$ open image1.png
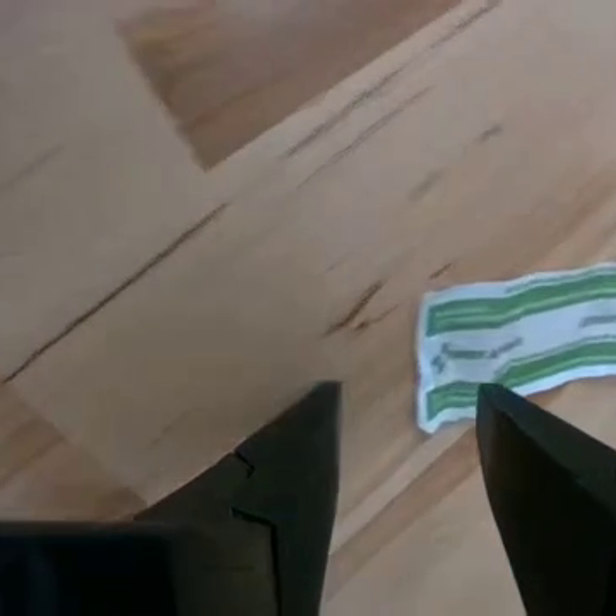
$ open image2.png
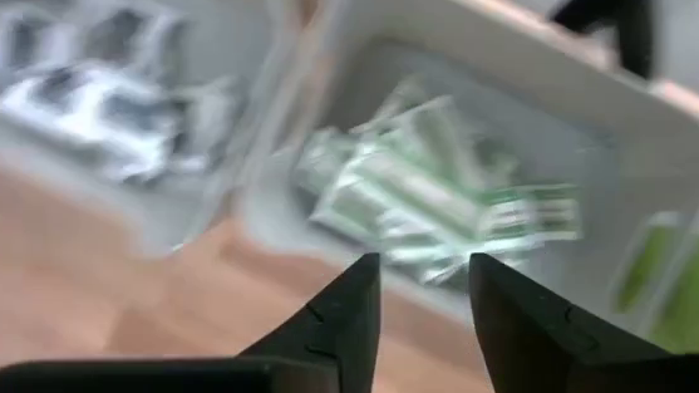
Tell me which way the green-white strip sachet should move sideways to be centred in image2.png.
left
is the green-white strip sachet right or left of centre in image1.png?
right
